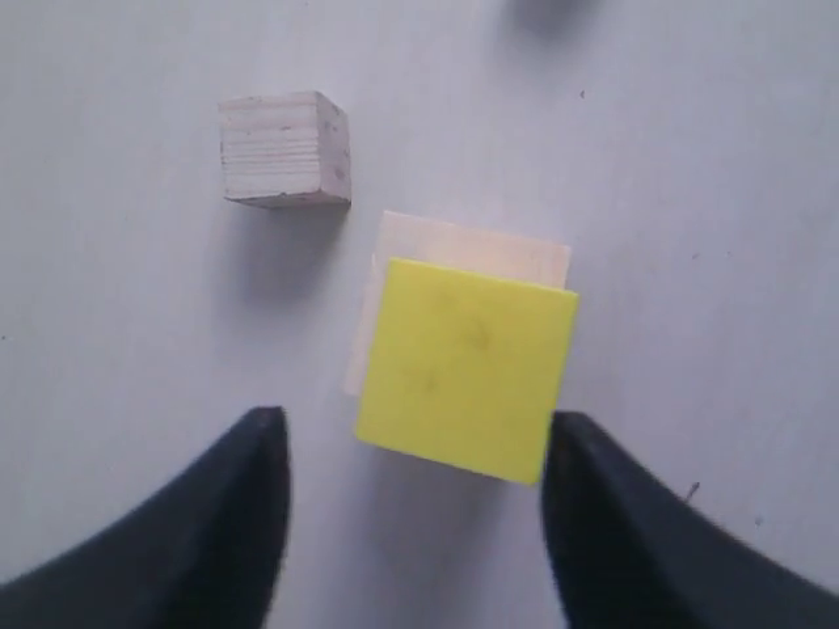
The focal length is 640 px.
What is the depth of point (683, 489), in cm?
31.6
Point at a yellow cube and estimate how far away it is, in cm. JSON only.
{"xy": [469, 346], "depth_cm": 19.5}
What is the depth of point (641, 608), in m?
0.076
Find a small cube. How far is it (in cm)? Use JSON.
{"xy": [283, 143], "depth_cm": 30.3}
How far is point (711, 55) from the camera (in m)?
0.310
